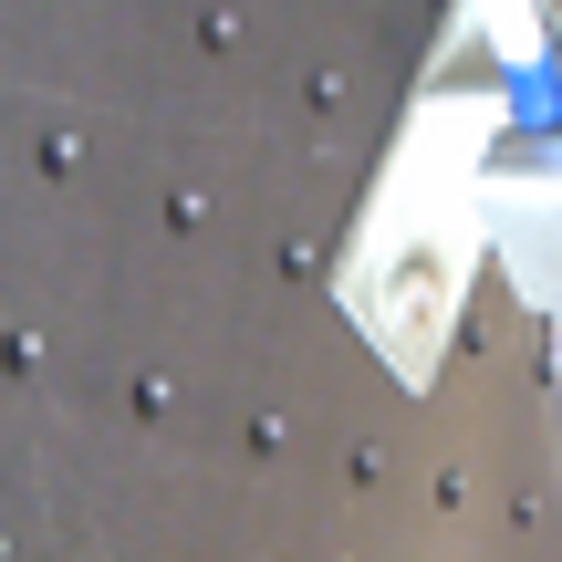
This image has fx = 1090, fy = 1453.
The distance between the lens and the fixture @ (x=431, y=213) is 21 centimeters.
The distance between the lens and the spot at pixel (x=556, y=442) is 24 centimeters.
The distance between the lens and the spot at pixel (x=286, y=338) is 19 centimeters.
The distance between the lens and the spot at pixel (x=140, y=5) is 17 centimeters.
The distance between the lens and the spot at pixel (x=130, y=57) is 17 centimeters.
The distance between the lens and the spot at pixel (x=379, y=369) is 21 centimeters.
